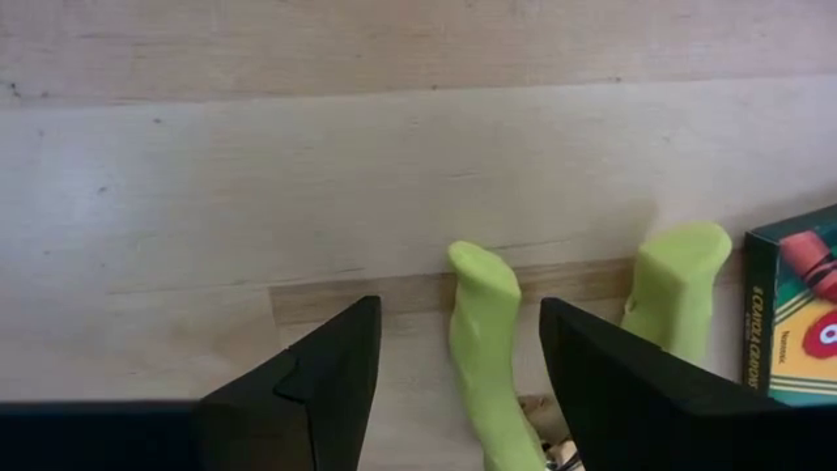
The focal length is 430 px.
Please report the left/right offset of the box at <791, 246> from the gripper.
[A] right by 8.1 cm [B] left by 8.1 cm
-> A
Needed: the hand-frame displacement taking the fingertips to the green eraser at <682, 257>.
[A] right by 4.9 cm, up by 1.9 cm and back by 0.8 cm [B] left by 4.9 cm, up by 1.9 cm and back by 0.8 cm
-> A
which way in the cam pic up or down so the jaws face the box
[A] down [B] up
-> B
distance from camera to the box?
[A] 2.5 cm [B] 10.3 cm [C] 1.2 cm [D] 5.1 cm
-> B
